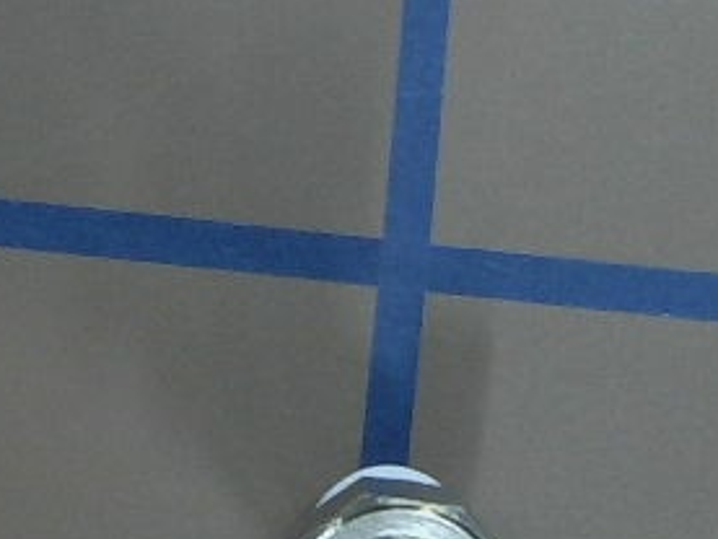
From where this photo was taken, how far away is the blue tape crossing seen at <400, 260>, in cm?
25.3 cm.
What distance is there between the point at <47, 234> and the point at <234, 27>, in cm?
5.8 cm.
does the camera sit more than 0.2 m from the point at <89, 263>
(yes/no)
Yes.
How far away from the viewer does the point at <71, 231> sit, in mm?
251 mm.
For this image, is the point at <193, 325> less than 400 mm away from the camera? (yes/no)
Yes.
